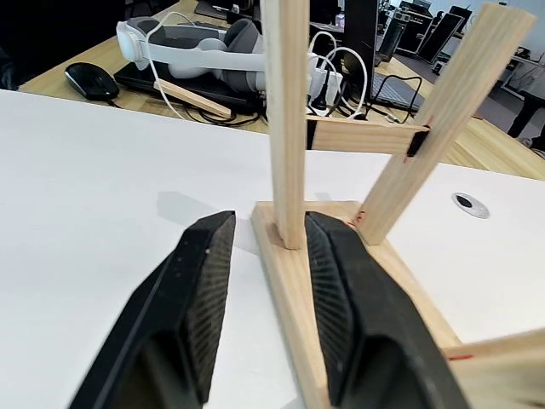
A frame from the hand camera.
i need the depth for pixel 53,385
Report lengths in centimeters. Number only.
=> 15.7
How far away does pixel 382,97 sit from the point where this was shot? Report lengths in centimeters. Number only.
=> 75.2
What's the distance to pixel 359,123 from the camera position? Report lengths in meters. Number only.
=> 0.187
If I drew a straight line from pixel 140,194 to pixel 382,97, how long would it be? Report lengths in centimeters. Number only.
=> 73.1
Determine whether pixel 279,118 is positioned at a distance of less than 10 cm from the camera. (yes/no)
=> no
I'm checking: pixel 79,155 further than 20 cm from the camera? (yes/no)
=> yes
